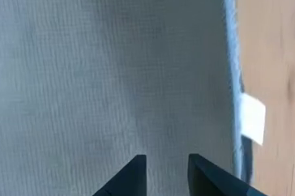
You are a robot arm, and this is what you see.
**Question:** In the wrist camera image, what side-to-side and up-down translation aligns the tool tip with the small white label at pixel (252,118)? Measure in m.
**Answer:** 0.050 metres to the right, 0.005 metres up.

**Question:** How far must the jaws travel forward to reach the level of the small white label at pixel (252,118)? Measure in m.
**Answer:** 0.043 metres.

